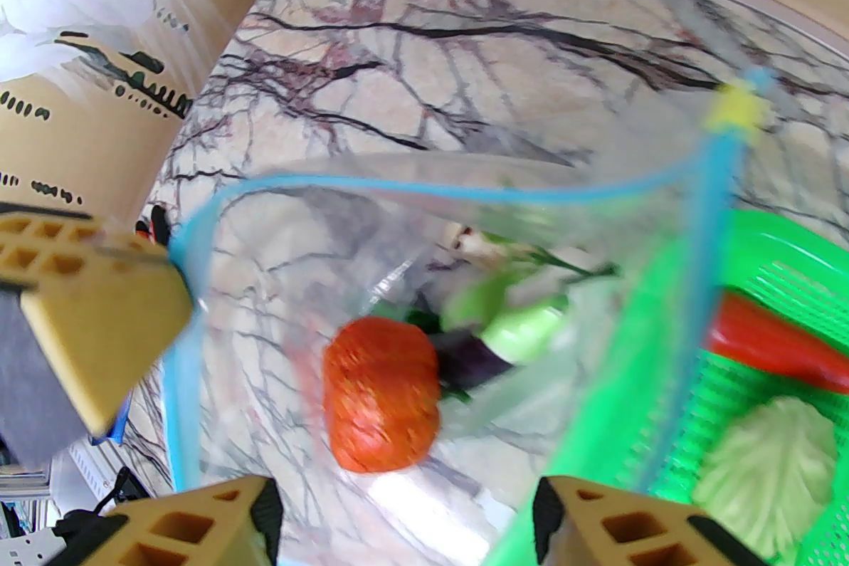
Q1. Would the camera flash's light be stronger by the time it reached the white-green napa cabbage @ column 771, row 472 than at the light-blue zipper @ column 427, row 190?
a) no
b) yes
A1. b

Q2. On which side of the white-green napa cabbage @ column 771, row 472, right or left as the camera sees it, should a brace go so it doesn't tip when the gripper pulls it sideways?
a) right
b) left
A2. b

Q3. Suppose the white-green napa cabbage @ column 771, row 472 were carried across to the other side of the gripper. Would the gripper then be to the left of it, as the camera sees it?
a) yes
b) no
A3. b

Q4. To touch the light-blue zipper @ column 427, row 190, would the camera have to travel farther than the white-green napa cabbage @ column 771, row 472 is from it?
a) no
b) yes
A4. b

